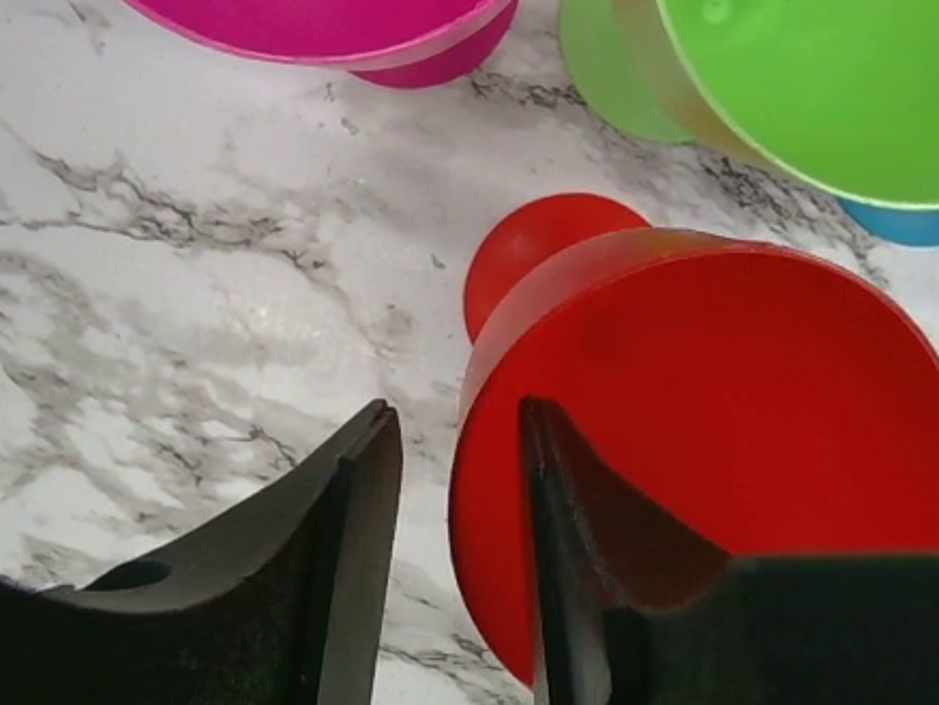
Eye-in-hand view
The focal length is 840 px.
Which half, bottom or top, does the blue cup at [927, 230] occupy after the frame is given a three-quarter turn clockwise?
(a) top
(b) bottom
(a) top
Counting items across the picture from one side, which side, left or right, should you count from for the red cup at [740, 376] to be counted before the blue cup at [927, 230]?
(a) left
(b) right
(a) left
A gripper starting at the camera moves straight at a fixed speed. Which of the red cup at [740, 376] or the blue cup at [927, 230] takes more time to reach?
(a) the red cup
(b) the blue cup
(b) the blue cup
